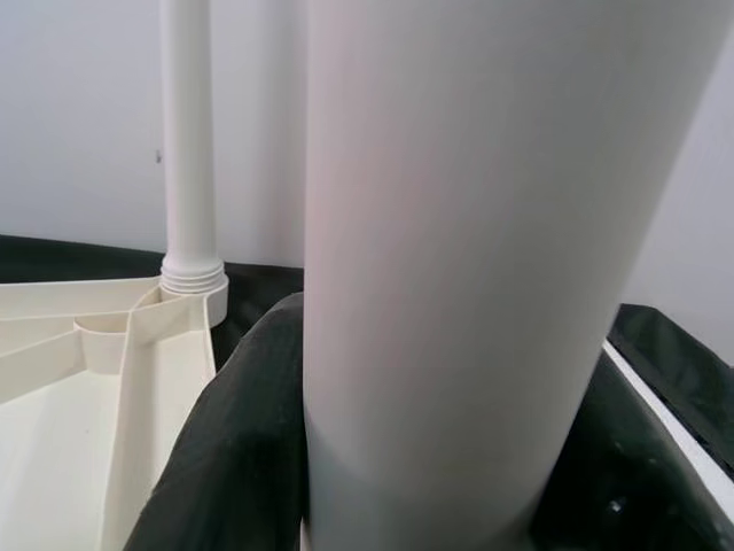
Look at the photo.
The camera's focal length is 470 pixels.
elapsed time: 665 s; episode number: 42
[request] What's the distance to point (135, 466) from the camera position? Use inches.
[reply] 10.9
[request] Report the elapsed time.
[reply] The elapsed time is 665 s.
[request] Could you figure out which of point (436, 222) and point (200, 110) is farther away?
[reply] point (200, 110)
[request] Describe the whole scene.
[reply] A large, smooth white cylinder fills the middle of the view, with dark gripper-like parts on either side of it. To the left, a thin white post with a ridged base stands in the corner of an off-white plastic piece with raised ribs. Behind them are a dark surface and a plain pale wall.
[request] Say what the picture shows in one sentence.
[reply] A close-up view shows a big white cylinder between dark gripper-like parts, with a ribbed off-white plastic piece and an upright white post to the left.
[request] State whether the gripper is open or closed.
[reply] Open, around a white cylinder
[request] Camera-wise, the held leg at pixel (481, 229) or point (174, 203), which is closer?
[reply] held leg at pixel (481, 229)
